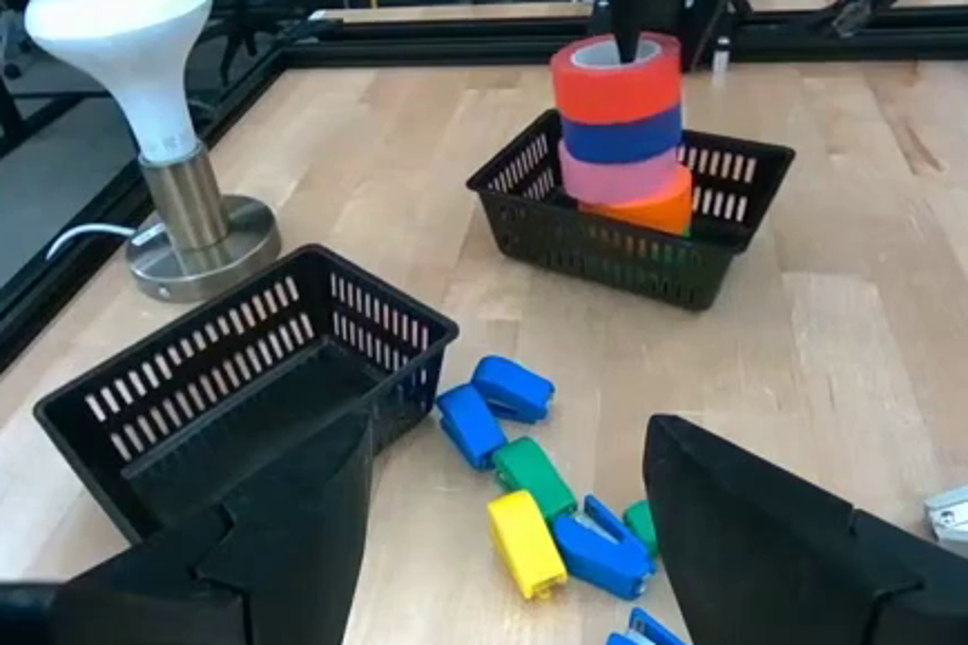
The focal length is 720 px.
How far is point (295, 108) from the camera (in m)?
0.670
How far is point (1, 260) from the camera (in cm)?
228.0
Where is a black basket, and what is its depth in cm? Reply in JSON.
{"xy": [652, 264], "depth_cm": 38.7}
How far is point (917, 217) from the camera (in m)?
0.440
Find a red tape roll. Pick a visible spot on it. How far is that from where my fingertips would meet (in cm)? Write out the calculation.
Where the fingertips would meet: at (506, 448), depth ≈ 11.0 cm
Red tape roll: at (607, 90), depth ≈ 35.1 cm
Forward = object depth - fingertip depth = 35.1 - 11.0 = 24.1 cm
Right of the fingertips ≈ 7.2 cm
Down from the fingertips ≈ -13.2 cm
Distance = √(forward² + right² + down²) = √(24.1² + 7.2² + (-13.2)²) = 28.4 cm
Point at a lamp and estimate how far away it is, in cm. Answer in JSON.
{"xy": [117, 18], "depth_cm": 36.1}
